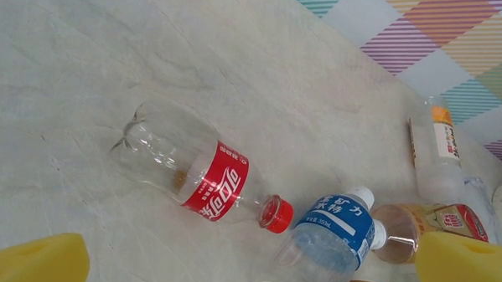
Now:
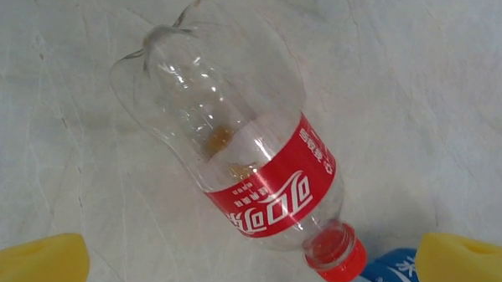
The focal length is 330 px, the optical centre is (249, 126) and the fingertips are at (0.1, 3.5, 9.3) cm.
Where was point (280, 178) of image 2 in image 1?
[219, 175]
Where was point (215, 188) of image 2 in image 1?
[187, 198]
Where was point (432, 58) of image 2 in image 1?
[289, 85]
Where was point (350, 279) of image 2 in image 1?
[287, 224]
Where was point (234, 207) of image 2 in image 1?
[202, 201]
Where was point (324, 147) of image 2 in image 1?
[238, 153]
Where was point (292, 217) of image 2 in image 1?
[234, 192]
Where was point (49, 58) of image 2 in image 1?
[62, 169]
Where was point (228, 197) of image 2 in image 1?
[197, 197]
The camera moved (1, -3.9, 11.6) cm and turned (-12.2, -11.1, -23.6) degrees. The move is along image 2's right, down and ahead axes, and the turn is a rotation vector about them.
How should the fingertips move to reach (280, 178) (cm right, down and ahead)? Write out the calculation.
In image 1: (219, 175)
Lens distortion: small
Without the rotation = (219, 175) rotated by (12.2, 11.1, 23.6) degrees = (279, 103)
Parallax in y = 103 - 178 = -75 px
Pixels from centre = 103 - 126 = -23 px
Depth = (focal length * move down - pixels from centre * move ahead) / parallax = (330 * (-3.9) - (-23) * 11.6) / (-75) = (-1287 - (-266.8)) / (-75) = -1020.2 / (-75) = 13.6 cm
Right of the camera = (x - centre x) * depth / focal length = (280 - 249) * 13.6 / 330 = 1.3 cm
Down from the camera = (y - centre y) * depth / focal length = (178 - 126) * 13.6 / 330 = 2.1 cm
From the fingertips = (right, down, depth) - fingertips = (1.3, 2.1, 13.6) - (0.1, 3.5, 9.3) = (1.2, -1.4, 4.3) cm
Between the fingers? no
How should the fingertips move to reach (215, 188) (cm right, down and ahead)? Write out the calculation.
In image 1: (187, 198)
Lens distortion: small
Without the rotation = (187, 198) rotated by (12.2, 11.1, 23.6) degrees = (242, 111)
Parallax in y = 111 - 188 = -77 px
Pixels from centre = 111 - 126 = -15 px
Depth = (focal length * move down - pixels from centre * move ahead) / parallax = (330 * (-3.9) - (-15) * 11.6) / (-77) = (-1287 - (-174)) / (-77) = -1113 / (-77) = 14.5 cm
Right of the camera = (x - centre x) * depth / focal length = (215 - 249) * 14.5 / 330 = -1.5 cm
Down from the camera = (y - centre y) * depth / focal length = (188 - 126) * 14.5 / 330 = 2.7 cm
From the fingertips = (right, down, depth) - fingertips = (-1.5, 2.7, 14.5) - (0.1, 3.5, 9.3) = (-1.6, -0.8, 5.2) cm
Between the fingers? no
